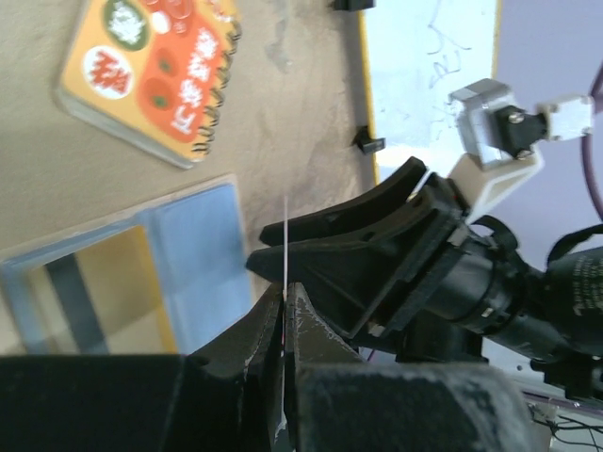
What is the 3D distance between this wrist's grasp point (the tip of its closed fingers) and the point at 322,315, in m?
0.097

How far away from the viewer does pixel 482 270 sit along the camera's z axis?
0.215m

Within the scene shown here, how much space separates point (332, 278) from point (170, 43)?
157 millimetres

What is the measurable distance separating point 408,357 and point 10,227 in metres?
0.348

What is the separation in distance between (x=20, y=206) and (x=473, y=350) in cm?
38.1

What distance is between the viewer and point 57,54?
15.1cm

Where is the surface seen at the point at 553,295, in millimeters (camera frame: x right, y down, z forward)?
(134, 36, 197)

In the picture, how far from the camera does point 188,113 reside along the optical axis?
20.2cm

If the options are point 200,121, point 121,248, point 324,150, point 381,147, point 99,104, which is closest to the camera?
point 99,104

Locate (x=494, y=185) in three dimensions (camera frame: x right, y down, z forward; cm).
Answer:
(9.8, -2.3, 19.0)

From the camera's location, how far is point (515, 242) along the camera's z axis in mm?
225

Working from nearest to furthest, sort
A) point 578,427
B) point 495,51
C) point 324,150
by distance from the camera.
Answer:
point 324,150
point 495,51
point 578,427

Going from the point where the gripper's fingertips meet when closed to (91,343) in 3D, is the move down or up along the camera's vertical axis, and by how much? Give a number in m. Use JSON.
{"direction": "down", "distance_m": 0.029}

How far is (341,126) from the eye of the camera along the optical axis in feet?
1.347

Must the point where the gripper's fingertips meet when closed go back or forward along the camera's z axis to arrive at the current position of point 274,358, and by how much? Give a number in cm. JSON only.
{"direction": "back", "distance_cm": 5.5}

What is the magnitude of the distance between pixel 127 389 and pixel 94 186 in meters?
0.166

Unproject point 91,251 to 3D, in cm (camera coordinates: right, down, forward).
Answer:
(-9.9, 1.0, 16.8)

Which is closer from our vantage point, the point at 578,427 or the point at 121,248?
the point at 121,248

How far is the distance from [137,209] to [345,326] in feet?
0.460

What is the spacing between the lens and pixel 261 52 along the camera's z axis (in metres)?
0.273

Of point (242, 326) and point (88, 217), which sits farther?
point (88, 217)

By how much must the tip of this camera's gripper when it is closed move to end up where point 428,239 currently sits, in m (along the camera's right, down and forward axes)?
(0.072, -0.019, 0.043)

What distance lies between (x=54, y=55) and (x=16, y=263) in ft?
0.285

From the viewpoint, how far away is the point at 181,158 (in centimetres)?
20.3

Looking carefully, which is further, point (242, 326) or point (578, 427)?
point (578, 427)

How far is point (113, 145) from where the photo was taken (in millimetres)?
177

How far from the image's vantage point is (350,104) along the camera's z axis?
0.429 metres
